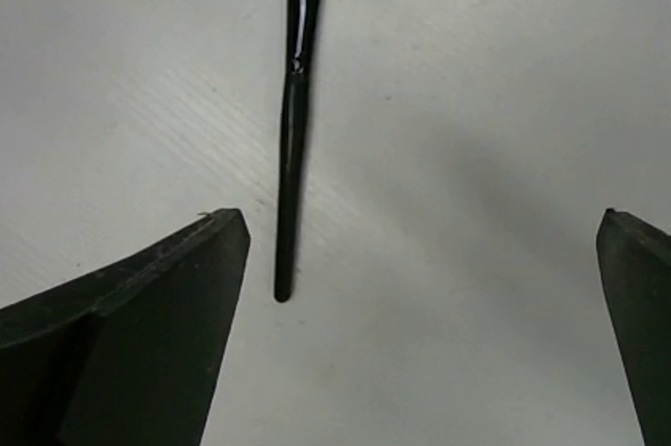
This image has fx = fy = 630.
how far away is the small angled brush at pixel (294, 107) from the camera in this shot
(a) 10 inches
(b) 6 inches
a
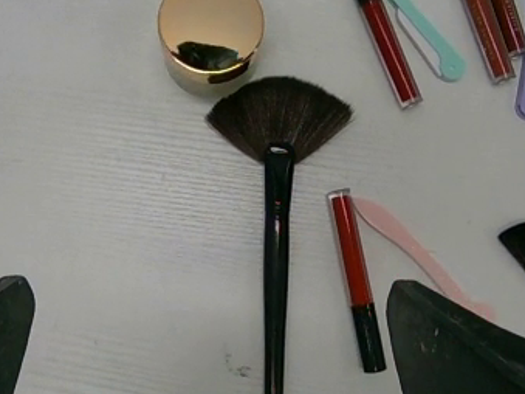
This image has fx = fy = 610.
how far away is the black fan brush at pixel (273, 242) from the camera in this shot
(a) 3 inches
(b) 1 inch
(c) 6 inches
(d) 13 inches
d
